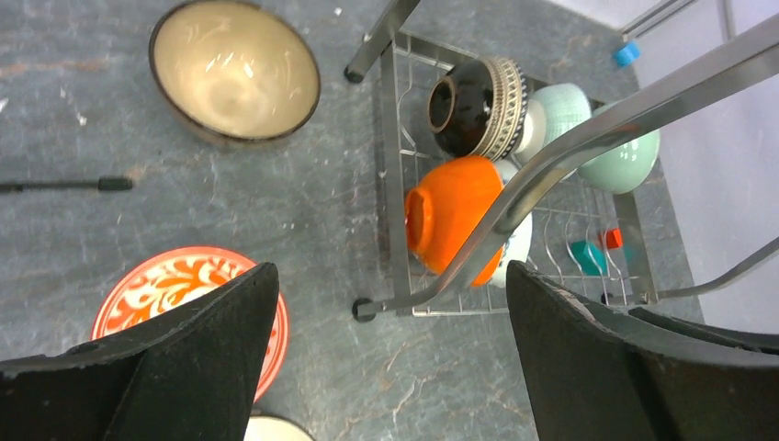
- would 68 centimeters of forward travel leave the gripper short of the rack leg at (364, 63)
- Nope.
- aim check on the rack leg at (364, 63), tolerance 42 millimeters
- Nope.
